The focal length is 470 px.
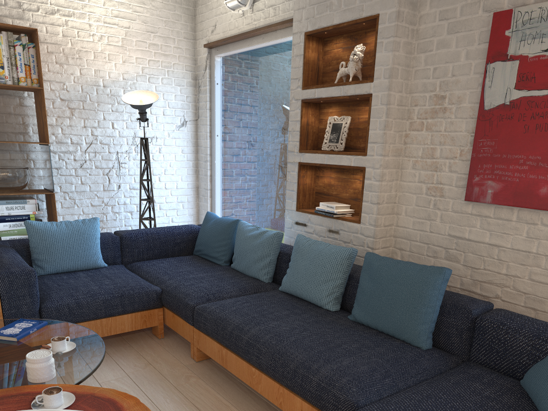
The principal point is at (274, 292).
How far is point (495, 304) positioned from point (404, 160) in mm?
1057

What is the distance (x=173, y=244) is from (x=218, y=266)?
22.4 inches

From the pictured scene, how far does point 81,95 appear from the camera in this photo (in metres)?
4.29

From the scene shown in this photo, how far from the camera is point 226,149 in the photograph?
190 inches

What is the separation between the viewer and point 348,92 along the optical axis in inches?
120

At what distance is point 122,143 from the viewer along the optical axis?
15.2ft

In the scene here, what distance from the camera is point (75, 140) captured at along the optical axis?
4.36 metres

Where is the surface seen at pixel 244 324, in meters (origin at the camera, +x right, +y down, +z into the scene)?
(-0.17, 0.18, 2.63)

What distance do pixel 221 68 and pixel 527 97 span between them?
3210 millimetres

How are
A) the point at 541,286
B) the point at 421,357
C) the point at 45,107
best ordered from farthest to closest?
the point at 45,107, the point at 541,286, the point at 421,357

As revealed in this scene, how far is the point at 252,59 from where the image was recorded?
424cm

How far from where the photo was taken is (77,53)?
4.19 m

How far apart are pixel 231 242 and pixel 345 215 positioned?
100 cm

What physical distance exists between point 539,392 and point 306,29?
278cm

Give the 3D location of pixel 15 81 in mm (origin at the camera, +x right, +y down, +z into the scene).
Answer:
(-2044, -1665, 3685)

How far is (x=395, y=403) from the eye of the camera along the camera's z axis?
1857mm

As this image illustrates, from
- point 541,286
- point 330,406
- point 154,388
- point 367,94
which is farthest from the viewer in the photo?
point 367,94

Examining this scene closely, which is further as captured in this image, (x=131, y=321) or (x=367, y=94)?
(x=131, y=321)

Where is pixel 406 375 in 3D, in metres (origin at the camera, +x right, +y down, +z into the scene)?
(0.61, 0.38, 2.14)

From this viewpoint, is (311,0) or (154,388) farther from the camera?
(311,0)

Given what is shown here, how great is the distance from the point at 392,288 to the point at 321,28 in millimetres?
1920

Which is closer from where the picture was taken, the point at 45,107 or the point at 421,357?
the point at 421,357

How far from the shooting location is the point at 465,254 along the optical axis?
2.75 metres
